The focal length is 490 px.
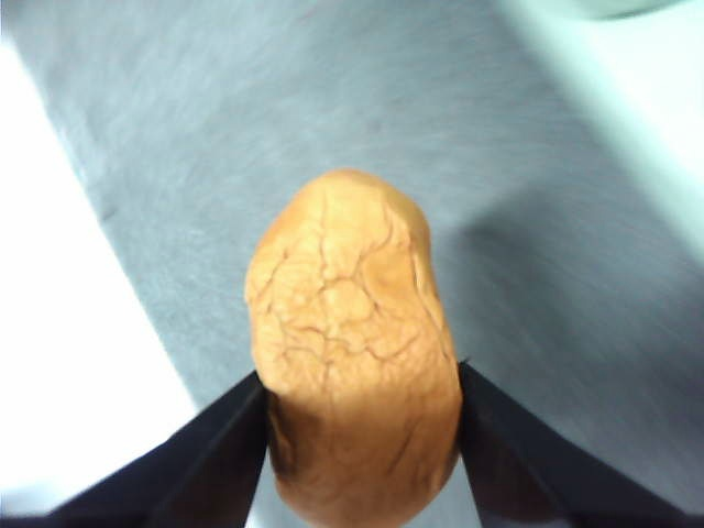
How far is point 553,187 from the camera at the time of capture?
0.20 m

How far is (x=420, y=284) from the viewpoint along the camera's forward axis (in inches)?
3.99

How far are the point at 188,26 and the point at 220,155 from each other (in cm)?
6.9

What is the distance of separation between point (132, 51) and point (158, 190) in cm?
7.6

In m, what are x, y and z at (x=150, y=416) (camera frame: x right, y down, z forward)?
(-0.100, 0.073, 0.237)

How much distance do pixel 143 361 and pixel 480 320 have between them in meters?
0.16

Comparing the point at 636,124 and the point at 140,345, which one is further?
the point at 140,345

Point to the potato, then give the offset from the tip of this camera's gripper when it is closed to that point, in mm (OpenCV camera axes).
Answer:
[352, 352], offset (-3, -12, -26)

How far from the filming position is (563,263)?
0.20m

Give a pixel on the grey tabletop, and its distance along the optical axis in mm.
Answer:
(331,99), 225 mm

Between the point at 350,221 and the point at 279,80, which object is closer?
the point at 350,221

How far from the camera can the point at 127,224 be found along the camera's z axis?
249mm

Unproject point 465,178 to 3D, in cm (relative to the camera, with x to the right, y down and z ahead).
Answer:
(4.4, -3.5, 20.7)

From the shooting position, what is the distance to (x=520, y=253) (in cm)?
19.9

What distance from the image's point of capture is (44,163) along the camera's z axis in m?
0.27

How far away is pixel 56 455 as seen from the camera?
0.809ft

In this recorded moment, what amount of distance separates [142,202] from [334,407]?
19.2 centimetres

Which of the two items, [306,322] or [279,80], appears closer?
[306,322]

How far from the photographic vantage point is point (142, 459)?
0.08 meters
